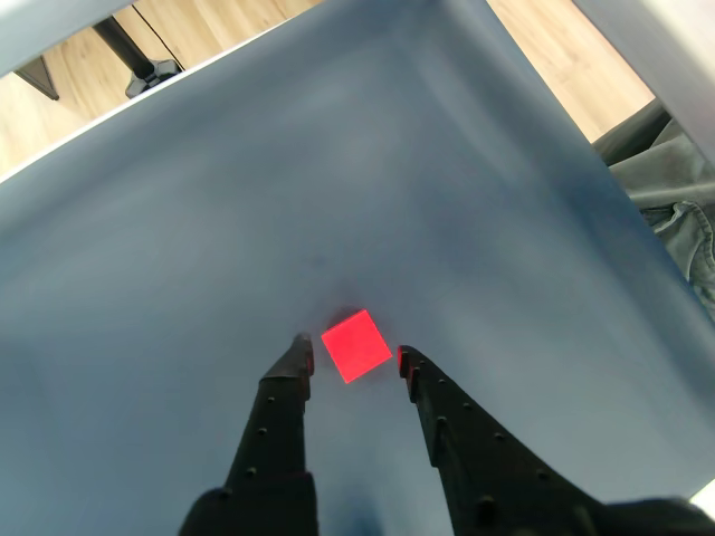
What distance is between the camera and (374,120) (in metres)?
0.194

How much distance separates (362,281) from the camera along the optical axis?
0.596 feet

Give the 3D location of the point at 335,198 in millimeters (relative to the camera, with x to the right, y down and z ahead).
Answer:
(-10, -48, 189)

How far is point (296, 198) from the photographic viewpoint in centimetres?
18.9

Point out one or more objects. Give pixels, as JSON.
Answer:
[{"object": "cube", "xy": [359, 345]}, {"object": "dark cloth", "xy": [669, 201]}]

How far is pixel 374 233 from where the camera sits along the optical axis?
0.608ft

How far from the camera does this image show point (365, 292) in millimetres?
181

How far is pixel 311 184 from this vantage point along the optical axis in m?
0.190

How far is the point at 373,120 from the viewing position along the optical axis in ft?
0.638

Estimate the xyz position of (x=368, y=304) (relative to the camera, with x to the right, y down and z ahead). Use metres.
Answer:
(0.012, 0.024, 0.180)

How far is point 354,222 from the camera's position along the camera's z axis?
187 millimetres
